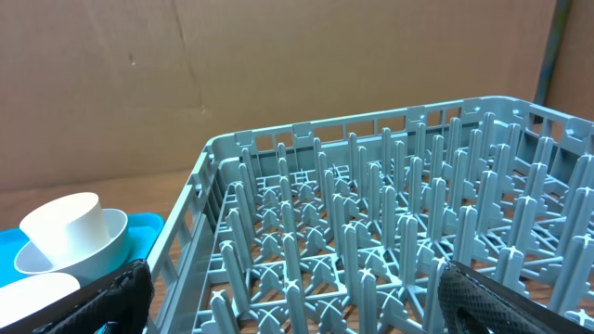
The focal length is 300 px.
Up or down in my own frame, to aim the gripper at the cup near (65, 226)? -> down
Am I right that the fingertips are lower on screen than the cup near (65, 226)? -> yes
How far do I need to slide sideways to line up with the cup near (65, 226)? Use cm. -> left 25.3 centimetres
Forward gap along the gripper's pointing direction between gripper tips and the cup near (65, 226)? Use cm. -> 19.7 centimetres
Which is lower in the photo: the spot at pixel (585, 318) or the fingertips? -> the spot at pixel (585, 318)
